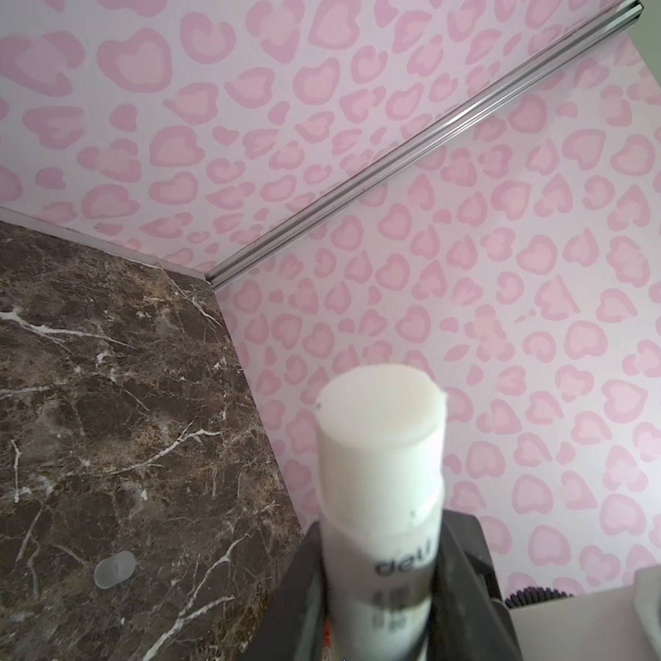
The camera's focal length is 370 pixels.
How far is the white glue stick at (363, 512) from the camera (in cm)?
7.1
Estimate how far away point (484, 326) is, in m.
0.718
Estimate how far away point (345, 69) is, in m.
0.531
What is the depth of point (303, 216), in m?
0.782
